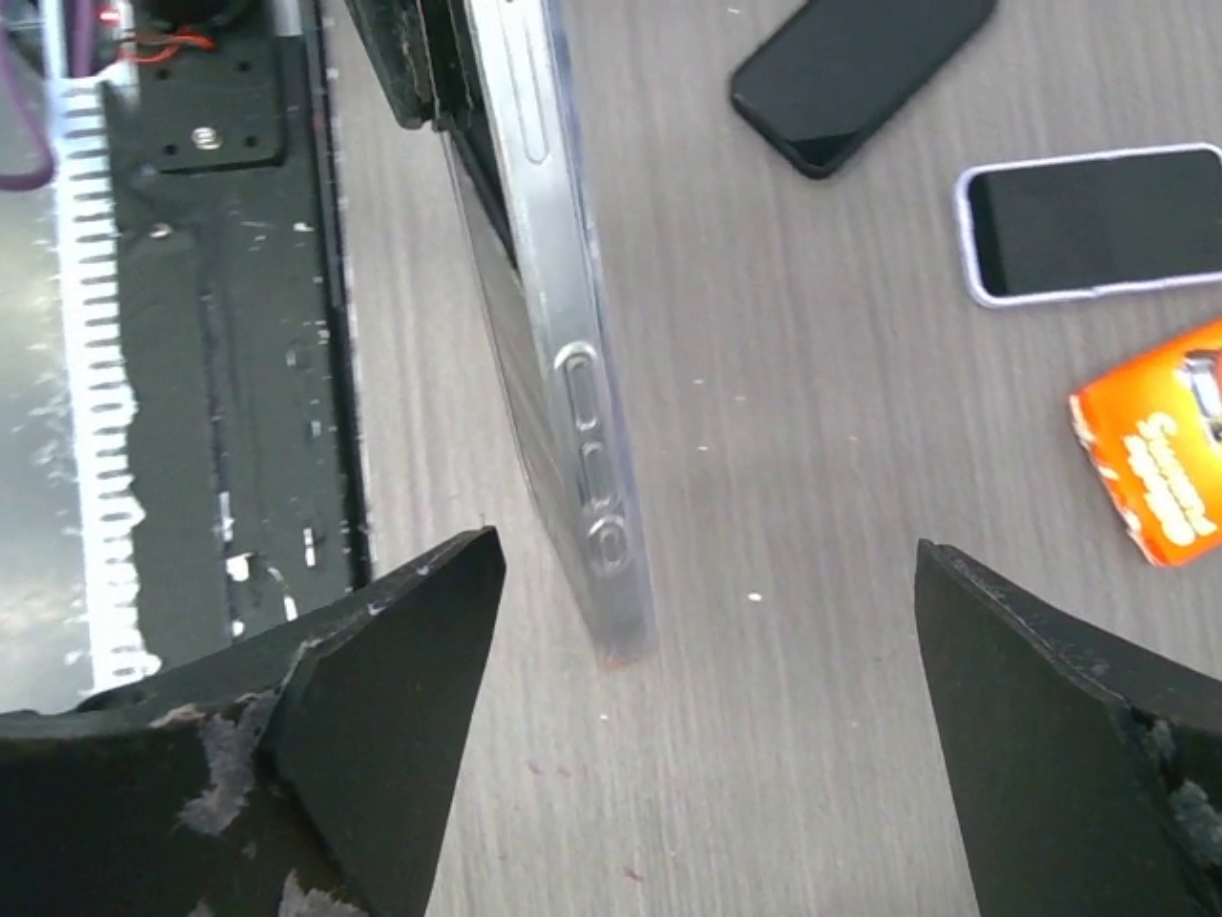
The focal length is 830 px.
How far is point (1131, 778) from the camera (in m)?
0.072
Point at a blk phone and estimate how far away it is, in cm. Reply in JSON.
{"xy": [1117, 220], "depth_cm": 43.7}
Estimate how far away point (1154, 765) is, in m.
0.068
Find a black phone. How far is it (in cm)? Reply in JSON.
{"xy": [854, 56], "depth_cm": 43.8}
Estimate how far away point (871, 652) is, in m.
0.426
